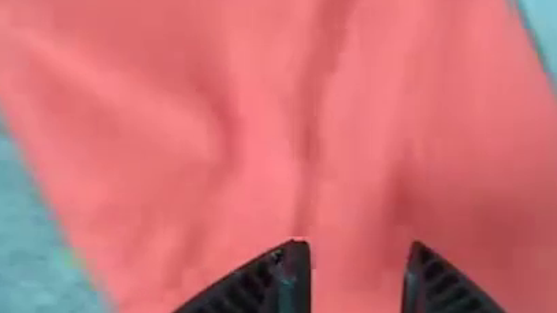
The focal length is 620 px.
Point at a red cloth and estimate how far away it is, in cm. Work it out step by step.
Pixel: (238, 44)
Edges: (87, 264), (537, 60)
Span in the image = √((537 − 87)² + (264 − 60)²) = 494 px
Real span ≈ 13.6 cm
Distance from the camera = focal length × real span ÷ span in the image = 620 × 13.6 ÷ 494 = 17.1 cm
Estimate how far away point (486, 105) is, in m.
0.166
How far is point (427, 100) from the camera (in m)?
0.165
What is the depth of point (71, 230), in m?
0.171
